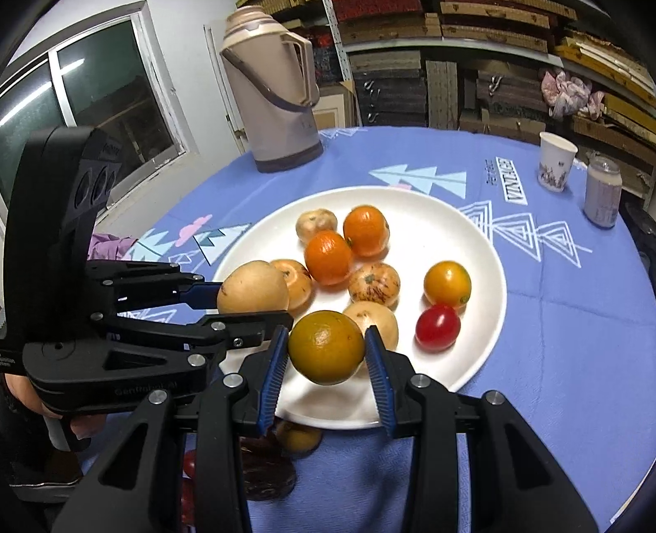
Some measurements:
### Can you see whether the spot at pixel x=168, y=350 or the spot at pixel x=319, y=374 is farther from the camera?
the spot at pixel x=319, y=374

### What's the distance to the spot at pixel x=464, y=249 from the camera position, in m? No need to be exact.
0.21 m

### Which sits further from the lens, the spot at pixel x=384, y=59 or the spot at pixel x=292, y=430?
the spot at pixel x=384, y=59

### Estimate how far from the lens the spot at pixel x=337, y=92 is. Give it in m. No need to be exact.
1.14 m

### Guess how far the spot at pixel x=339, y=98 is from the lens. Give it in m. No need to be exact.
1.15 m

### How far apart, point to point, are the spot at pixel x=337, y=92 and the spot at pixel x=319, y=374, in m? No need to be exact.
1.43 m

